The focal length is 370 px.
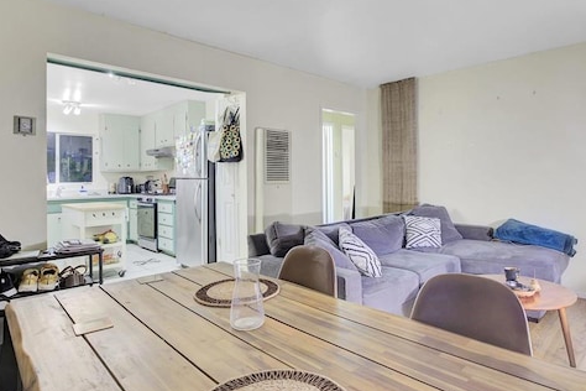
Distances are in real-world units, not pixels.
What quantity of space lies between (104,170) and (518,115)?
21.3 feet

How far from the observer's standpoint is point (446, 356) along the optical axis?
923 millimetres

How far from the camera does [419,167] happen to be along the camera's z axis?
184 inches

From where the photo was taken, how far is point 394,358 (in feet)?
3.07

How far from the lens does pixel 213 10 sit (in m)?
2.78

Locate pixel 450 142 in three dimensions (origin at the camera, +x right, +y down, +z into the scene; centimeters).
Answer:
(196, -65, 435)

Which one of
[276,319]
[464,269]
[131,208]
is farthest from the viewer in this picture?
[131,208]

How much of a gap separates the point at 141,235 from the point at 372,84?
14.4 feet

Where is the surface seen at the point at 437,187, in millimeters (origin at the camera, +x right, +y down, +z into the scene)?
(1835, -104, 4503)

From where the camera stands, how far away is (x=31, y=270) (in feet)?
8.62

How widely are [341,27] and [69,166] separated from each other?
18.2 feet

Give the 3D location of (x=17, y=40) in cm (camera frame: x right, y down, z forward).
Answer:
(-182, -104, 259)

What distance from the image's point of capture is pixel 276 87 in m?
4.14

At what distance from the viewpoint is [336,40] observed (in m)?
3.34

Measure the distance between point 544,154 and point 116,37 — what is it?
415cm

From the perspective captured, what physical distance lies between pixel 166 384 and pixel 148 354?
0.55 ft

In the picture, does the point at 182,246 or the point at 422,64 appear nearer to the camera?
the point at 422,64

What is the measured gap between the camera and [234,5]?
2687 mm

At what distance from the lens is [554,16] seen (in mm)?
2717

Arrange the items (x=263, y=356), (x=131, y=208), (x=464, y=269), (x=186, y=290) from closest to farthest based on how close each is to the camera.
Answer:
1. (x=263, y=356)
2. (x=186, y=290)
3. (x=464, y=269)
4. (x=131, y=208)

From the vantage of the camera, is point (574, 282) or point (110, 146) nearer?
point (574, 282)

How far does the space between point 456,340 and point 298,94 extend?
3.76 m

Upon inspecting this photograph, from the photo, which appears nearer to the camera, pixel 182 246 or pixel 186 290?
pixel 186 290
